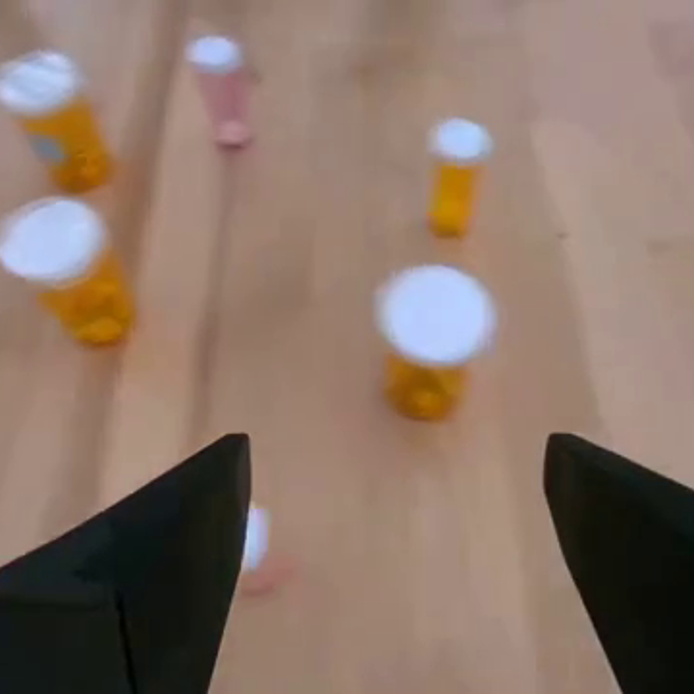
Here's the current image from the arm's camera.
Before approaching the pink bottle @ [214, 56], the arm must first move 0.079 m left and 0.087 m up.
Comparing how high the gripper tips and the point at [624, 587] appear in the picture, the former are higher.
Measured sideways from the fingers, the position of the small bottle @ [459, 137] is 0.049 m right.
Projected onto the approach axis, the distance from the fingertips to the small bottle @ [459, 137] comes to 0.225 m.
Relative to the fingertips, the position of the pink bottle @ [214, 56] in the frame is higher.
